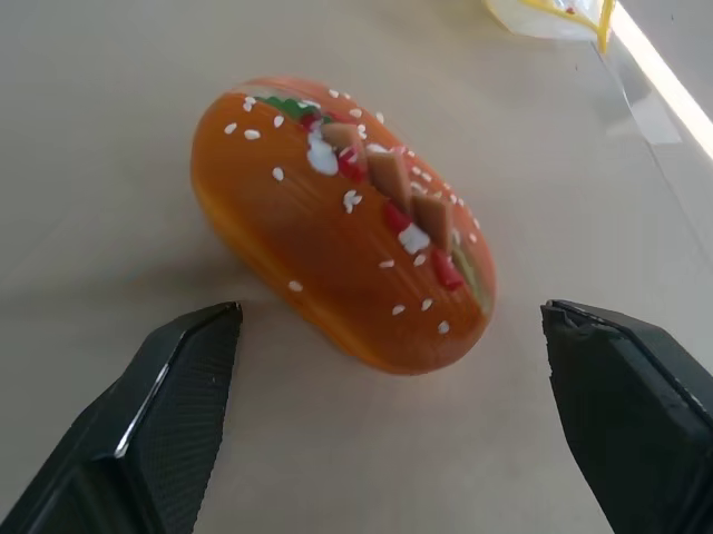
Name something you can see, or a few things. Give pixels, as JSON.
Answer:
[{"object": "clear plastic bag", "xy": [552, 17]}]

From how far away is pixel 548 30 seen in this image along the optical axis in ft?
0.685

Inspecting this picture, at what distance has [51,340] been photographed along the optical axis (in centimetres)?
8.9

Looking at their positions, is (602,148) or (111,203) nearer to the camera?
(111,203)

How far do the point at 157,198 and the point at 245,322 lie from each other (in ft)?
0.120

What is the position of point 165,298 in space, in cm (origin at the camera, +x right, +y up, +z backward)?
(-4.2, -0.7, -10.0)

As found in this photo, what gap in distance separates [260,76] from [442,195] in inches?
2.99

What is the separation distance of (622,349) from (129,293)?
97mm

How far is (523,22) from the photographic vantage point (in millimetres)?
203

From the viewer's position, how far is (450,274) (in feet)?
0.292

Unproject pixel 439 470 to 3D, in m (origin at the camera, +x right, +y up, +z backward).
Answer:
(0.021, -0.049, -0.105)

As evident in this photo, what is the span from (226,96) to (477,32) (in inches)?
5.46

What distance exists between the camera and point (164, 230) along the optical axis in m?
0.104

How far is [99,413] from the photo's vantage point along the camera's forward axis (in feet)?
0.198

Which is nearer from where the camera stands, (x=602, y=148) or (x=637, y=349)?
(x=637, y=349)

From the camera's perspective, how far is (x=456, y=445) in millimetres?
108

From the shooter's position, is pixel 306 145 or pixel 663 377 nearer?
pixel 663 377

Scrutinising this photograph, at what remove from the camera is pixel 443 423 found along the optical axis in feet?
0.358
